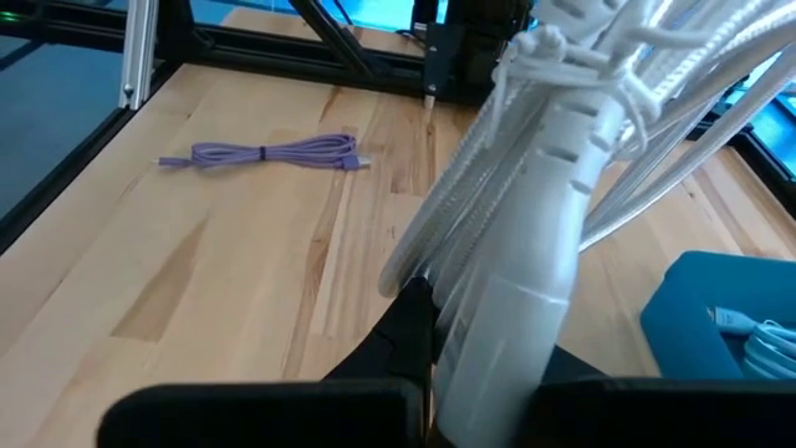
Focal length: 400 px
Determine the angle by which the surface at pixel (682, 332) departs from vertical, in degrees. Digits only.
4
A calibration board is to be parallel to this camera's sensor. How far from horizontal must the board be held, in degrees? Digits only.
43
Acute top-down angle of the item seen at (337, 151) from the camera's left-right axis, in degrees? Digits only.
7
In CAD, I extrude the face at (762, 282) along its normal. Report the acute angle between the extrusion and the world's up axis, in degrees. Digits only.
81
